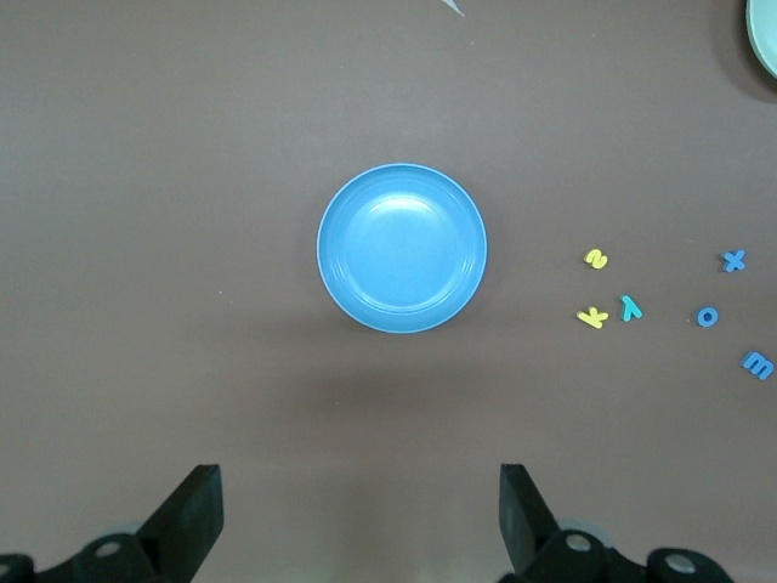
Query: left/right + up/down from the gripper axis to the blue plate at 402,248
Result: Right by 2.2cm; up by 8.5cm
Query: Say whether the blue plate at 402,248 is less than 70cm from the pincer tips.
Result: Yes
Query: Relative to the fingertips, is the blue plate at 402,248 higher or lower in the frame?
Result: Higher
